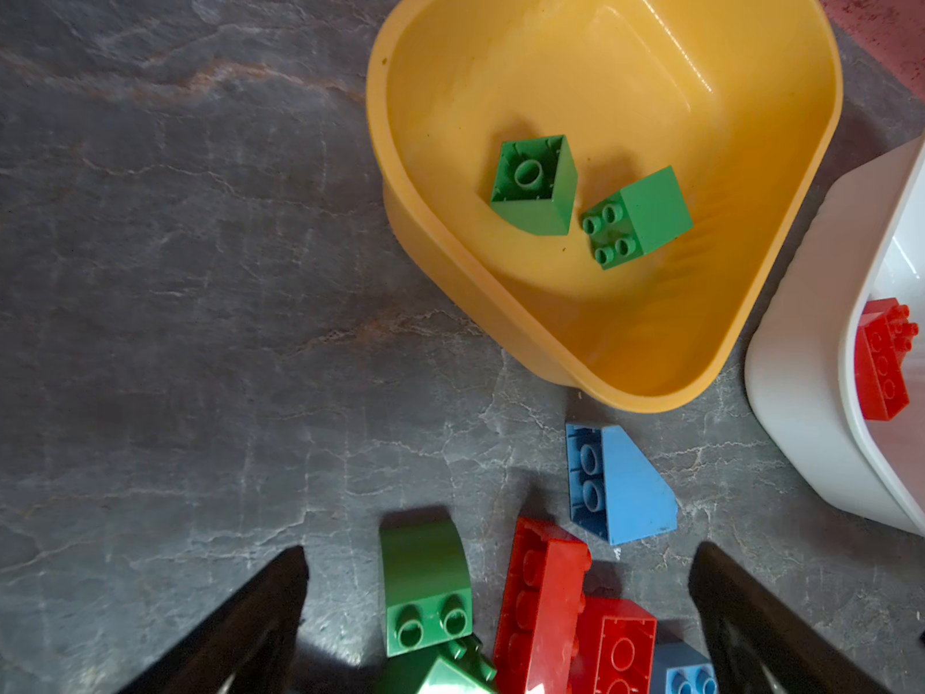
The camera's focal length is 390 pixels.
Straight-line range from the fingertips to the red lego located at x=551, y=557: 7.5 centimeters.
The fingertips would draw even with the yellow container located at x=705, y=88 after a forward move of 23.3 centimeters.
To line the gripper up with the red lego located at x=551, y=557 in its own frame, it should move 2.3 centimeters to the right and 5.6 centimeters down.
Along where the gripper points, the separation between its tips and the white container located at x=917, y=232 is 25.1 centimeters.
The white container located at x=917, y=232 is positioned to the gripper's right.
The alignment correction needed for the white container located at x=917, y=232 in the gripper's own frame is 33.9 centimeters to the right and 2.3 centimeters up.
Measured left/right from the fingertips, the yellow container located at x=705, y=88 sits 13.8 centimeters to the right.
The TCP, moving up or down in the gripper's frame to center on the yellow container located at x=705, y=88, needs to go 11.3 centimeters up.
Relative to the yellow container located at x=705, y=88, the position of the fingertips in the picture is lower.
